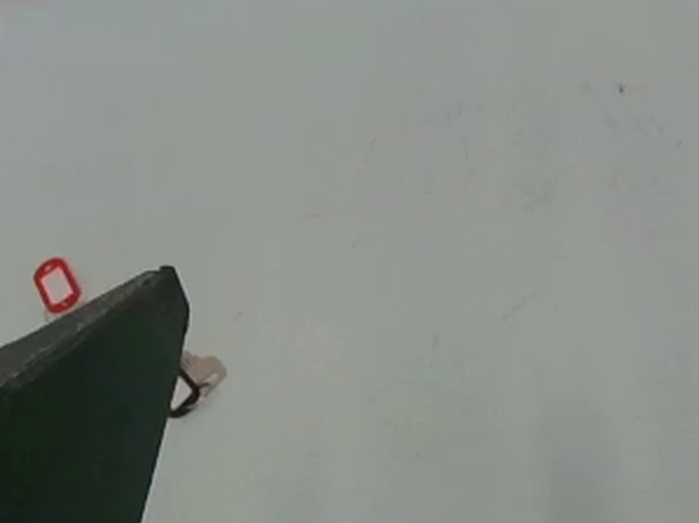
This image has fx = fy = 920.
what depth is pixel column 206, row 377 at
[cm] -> 51.7 cm.
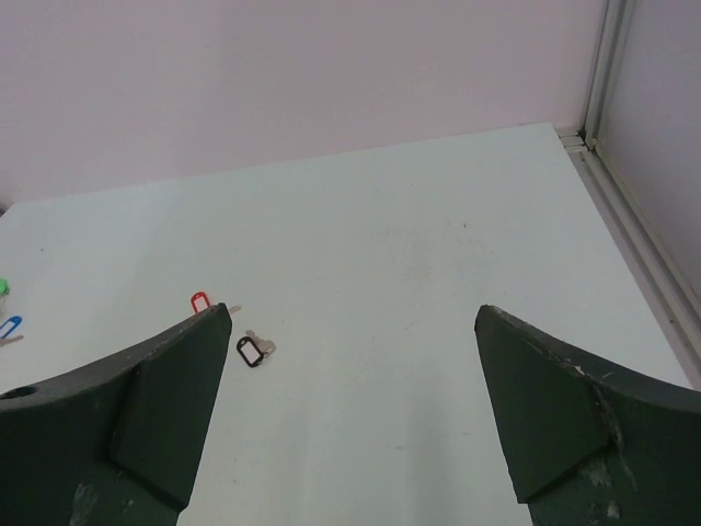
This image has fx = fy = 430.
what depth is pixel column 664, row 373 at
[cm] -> 39.7 cm.
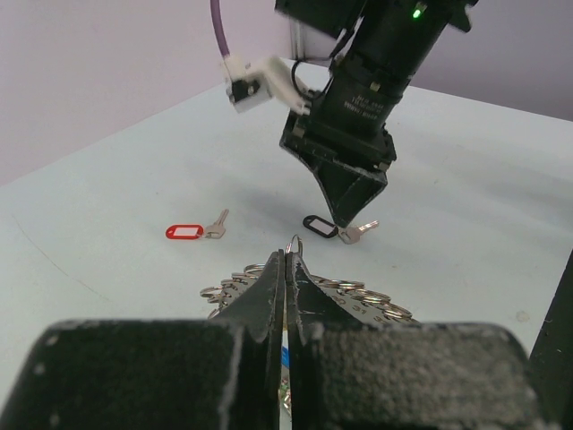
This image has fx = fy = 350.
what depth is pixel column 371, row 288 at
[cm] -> 35.6 cm.
